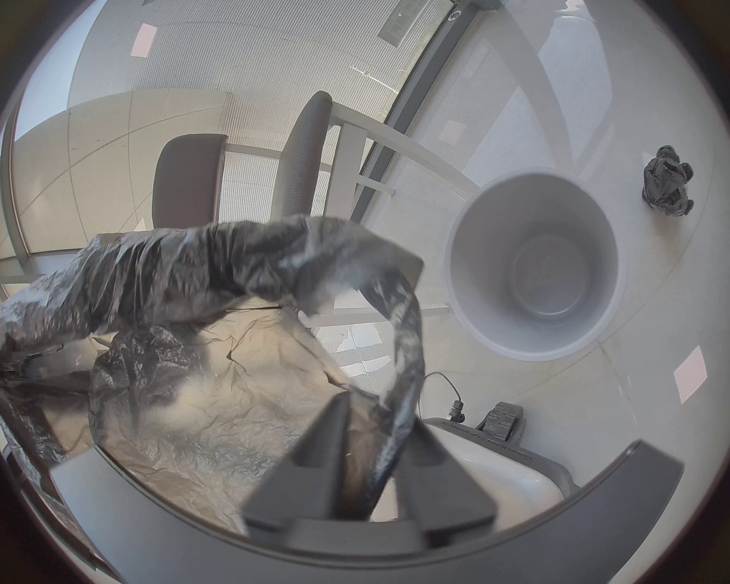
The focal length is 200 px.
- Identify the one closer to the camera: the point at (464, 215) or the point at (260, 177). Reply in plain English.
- The point at (464, 215) sits closer.
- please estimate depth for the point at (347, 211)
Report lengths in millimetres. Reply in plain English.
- I'd estimate 292 mm.
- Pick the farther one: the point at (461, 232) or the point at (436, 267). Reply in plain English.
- My answer is the point at (436, 267).
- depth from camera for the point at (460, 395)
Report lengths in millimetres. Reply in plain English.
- I'd say 487 mm.
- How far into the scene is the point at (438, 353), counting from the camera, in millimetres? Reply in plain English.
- 565 mm from the camera.
